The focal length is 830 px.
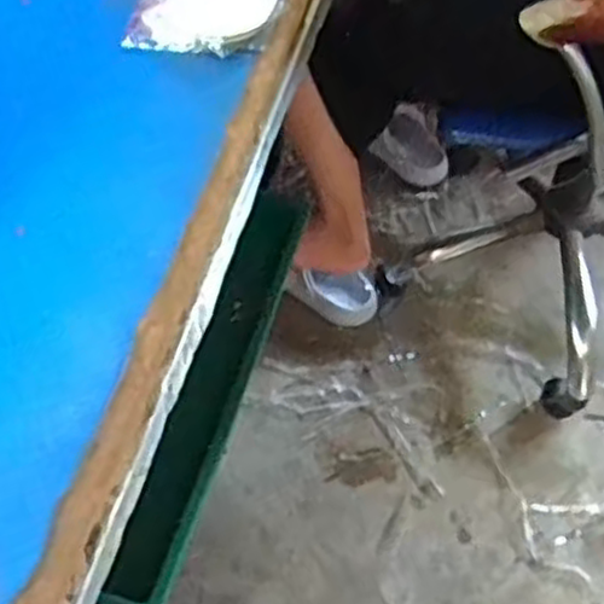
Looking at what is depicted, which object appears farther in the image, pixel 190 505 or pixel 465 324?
pixel 465 324

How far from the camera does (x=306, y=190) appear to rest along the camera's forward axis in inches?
43.20

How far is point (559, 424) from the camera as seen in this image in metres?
1.28

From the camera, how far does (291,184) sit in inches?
42.31

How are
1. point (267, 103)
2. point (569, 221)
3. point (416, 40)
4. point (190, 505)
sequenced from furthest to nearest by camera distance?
point (569, 221) > point (416, 40) > point (190, 505) > point (267, 103)

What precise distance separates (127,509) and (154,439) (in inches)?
1.72

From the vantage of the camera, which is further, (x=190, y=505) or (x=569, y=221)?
(x=569, y=221)

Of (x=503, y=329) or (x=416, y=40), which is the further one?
(x=503, y=329)

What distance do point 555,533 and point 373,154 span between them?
745 mm

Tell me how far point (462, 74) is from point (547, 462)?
1.950ft

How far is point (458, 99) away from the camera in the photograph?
102.6 centimetres

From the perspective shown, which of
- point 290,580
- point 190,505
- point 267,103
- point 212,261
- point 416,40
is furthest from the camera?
point 290,580

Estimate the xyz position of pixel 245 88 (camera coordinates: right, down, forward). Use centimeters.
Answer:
(-4.5, -17.0, 65.8)

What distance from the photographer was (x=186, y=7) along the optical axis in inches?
27.68

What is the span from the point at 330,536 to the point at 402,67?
0.66 meters

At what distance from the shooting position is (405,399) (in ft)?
4.32

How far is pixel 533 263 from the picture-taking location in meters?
1.49

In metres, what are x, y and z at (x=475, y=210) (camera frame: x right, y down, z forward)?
(0.328, -0.172, 1.555)

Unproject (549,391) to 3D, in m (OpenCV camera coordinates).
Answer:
(0.383, 0.139, 1.283)

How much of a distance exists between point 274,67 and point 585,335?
2.522 ft

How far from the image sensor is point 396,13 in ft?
3.25

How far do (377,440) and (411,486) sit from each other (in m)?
0.09

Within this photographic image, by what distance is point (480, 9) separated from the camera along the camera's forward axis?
3.180 feet
